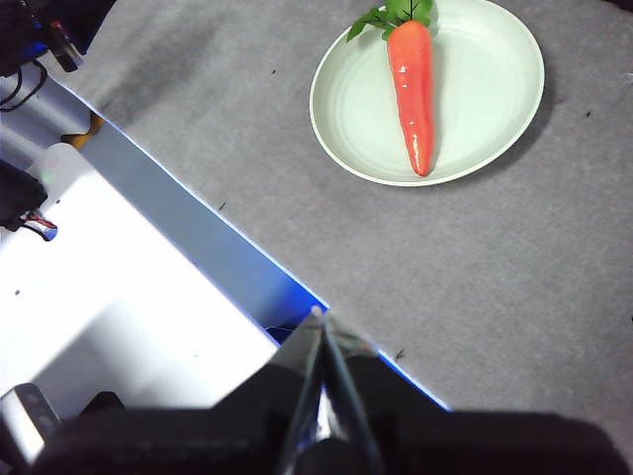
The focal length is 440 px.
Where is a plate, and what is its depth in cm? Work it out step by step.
Location: (489, 69)
Edge pixels: (315, 134), (541, 56)
Apparent span = √((541 - 315)² + (134 - 56)²) = 239 px
True span ≈ 19.6 cm
Distance from the camera = focal length · true span / apparent span = 440 · 19.6 / 239 = 36.1 cm
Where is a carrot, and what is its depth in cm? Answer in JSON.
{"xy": [406, 19], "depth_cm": 40.2}
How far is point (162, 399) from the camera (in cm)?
38.8
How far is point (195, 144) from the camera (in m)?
0.466
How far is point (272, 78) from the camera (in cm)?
46.8
